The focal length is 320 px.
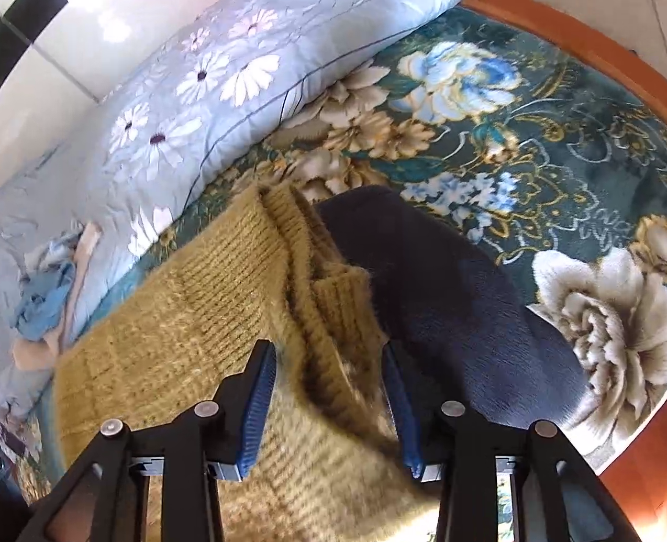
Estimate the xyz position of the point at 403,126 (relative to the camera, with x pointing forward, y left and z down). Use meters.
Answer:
(0.383, -0.092, -0.187)

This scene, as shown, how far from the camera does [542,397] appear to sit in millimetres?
126

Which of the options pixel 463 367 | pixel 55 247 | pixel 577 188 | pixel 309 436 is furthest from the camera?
pixel 55 247

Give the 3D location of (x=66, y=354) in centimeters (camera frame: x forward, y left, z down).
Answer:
(18.4, 21.3, 6.8)

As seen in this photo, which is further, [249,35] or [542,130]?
[249,35]

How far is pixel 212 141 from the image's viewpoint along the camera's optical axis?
0.447 meters

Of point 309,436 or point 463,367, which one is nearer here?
point 309,436

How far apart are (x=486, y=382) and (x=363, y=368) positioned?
0.063 meters

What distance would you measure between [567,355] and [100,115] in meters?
1.408

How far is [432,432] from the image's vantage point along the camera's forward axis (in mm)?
71

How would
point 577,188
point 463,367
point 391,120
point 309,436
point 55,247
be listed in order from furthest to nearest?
1. point 55,247
2. point 391,120
3. point 577,188
4. point 463,367
5. point 309,436

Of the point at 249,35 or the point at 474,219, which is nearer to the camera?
the point at 474,219

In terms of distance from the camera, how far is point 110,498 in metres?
0.040

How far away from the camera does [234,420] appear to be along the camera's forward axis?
2.83 inches

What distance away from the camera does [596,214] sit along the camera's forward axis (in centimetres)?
25.4

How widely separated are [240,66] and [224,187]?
314 millimetres

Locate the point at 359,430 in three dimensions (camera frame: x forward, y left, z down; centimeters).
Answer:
(10.2, -0.9, 5.5)

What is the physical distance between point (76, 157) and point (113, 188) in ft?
1.938

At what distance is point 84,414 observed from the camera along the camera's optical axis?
0.514 feet

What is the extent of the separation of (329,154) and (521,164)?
0.815ft

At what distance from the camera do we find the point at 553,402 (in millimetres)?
126

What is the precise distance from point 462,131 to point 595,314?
0.263 m

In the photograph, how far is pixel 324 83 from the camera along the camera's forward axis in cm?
44.0
